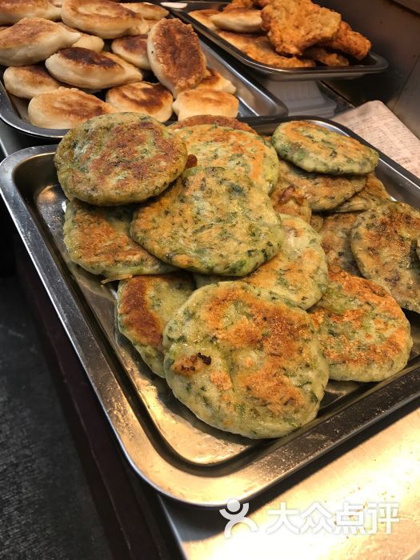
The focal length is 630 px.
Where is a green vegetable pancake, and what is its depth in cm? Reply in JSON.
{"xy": [245, 360], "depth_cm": 34.9}
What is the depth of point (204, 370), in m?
0.343
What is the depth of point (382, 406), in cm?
36.0
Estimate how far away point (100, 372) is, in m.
0.353
